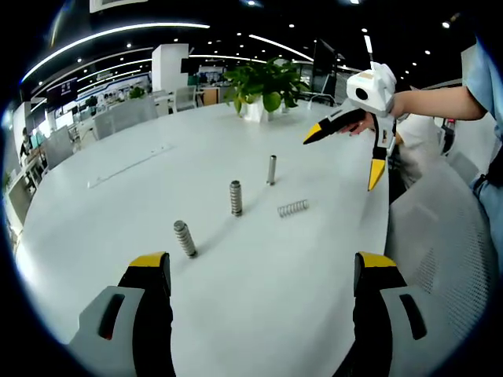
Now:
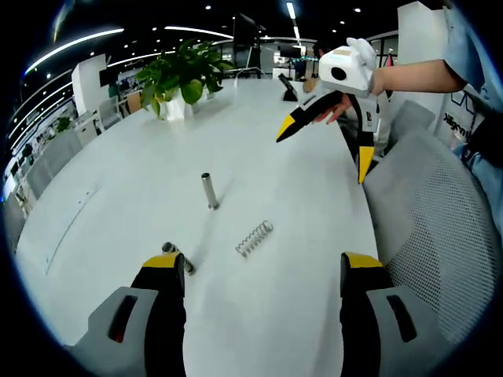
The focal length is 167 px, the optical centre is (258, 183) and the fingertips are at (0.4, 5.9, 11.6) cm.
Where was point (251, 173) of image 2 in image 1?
[305, 171]
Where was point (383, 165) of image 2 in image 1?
[409, 192]
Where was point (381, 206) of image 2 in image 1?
[402, 225]
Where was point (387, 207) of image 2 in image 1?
[408, 228]
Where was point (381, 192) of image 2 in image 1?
[405, 214]
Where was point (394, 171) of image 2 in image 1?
[416, 198]
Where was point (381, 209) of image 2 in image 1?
[402, 228]
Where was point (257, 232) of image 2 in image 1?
[296, 205]
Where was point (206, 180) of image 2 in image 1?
[273, 159]
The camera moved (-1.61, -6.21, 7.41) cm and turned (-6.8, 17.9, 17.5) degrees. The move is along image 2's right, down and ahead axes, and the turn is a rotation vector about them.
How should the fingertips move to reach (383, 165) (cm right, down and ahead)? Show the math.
Match in image 1: (409, 192)
Lens distortion: too large to triangulate
Depth by eye ≈ 23.5 cm
Right of the camera ≈ 22.4 cm
Down from the camera ≈ -3.3 cm
From the fingertips = (right, down, depth) - fingertips = (22.4, -3.3, 23.5) - (0.4, 5.9, 11.6) = (22.0, -9.2, 11.9) cm
If I closed now, would that point be between the fingertips? no
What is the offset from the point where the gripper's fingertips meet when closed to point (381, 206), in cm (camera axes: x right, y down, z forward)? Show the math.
Match in image 1: (402, 225)
Lens distortion: too large to triangulate
Depth by eye ≈ 21.4 cm
Right of the camera ≈ 19.9 cm
Down from the camera ≈ 3.7 cm
From the fingertips = (right, down, depth) - fingertips = (19.9, 3.7, 21.4) - (0.4, 5.9, 11.6) = (19.5, -2.2, 9.8) cm
If I closed now, would that point be between the fingertips? no
